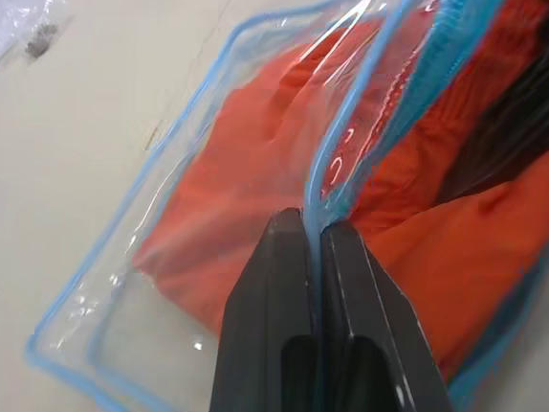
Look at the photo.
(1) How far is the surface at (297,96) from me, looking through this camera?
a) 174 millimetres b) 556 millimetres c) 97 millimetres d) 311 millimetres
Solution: a)
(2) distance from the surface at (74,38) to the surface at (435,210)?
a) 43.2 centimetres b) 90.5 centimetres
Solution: a)
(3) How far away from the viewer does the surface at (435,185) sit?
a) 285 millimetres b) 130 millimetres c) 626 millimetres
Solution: b)
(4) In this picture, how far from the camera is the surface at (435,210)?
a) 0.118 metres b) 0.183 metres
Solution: a)
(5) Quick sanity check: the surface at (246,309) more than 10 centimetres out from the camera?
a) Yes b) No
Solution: b)
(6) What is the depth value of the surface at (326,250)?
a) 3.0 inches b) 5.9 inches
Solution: a)
